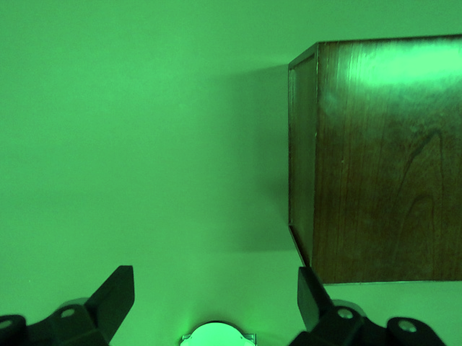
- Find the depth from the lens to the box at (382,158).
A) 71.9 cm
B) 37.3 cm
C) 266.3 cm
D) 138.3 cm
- B)
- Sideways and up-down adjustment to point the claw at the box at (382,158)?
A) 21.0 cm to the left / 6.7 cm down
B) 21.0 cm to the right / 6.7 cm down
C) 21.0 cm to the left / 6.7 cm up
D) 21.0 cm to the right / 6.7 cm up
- D)
